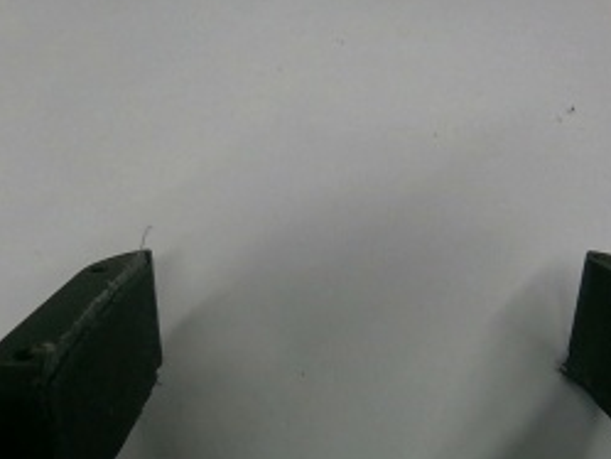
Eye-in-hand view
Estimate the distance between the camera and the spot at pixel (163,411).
10.3 centimetres.
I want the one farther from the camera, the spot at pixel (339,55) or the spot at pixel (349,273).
The spot at pixel (339,55).
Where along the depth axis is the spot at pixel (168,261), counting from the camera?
10.6 centimetres.
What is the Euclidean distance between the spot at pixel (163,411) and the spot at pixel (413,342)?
5.2 centimetres.
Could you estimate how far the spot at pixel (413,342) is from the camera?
11.0 centimetres.
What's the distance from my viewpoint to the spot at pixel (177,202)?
12.7 centimetres.
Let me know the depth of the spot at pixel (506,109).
13.7 centimetres.
